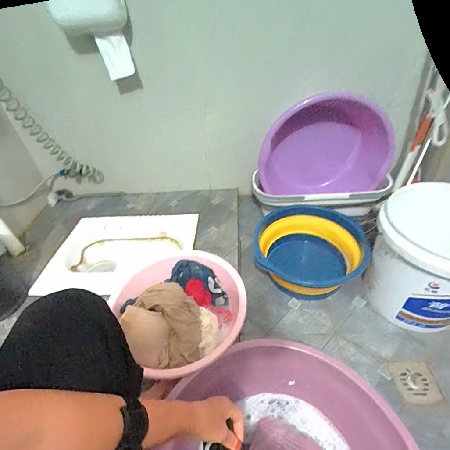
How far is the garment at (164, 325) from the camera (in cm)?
65.4
